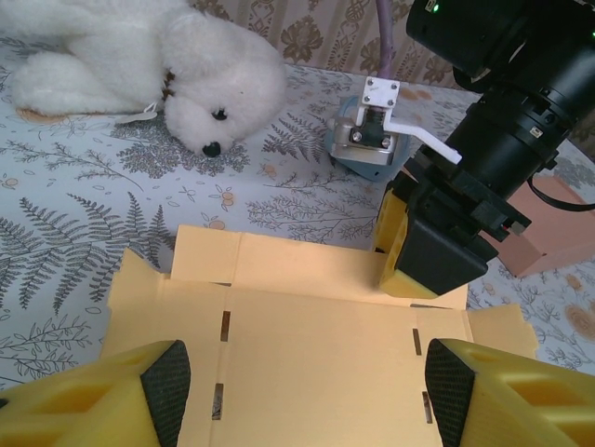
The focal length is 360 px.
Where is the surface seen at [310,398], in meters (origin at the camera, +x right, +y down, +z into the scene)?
(0.006, 0.111, 0.231)

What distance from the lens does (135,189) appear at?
30.3cm

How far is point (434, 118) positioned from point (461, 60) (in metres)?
0.36

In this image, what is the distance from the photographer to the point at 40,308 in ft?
0.73

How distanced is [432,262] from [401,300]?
7.1cm

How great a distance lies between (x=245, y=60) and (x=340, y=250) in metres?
0.18

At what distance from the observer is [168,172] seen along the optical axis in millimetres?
327

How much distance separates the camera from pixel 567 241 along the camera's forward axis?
374 millimetres

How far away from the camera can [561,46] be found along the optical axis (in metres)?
0.20

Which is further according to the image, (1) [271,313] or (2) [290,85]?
(2) [290,85]

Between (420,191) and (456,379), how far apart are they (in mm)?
160

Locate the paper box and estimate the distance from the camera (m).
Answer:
(315,345), 0.250 m

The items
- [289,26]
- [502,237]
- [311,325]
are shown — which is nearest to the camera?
[502,237]

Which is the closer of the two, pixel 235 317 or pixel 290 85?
pixel 235 317

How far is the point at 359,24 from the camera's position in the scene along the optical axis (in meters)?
0.56

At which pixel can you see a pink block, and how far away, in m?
[557, 246], 0.363 m

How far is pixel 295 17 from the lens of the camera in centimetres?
52.3

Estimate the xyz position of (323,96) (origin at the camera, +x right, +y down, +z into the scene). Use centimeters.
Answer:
(3.3, -17.8, 50.5)

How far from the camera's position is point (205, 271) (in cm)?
24.6

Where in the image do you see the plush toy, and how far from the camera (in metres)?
(186,65), 0.286 metres
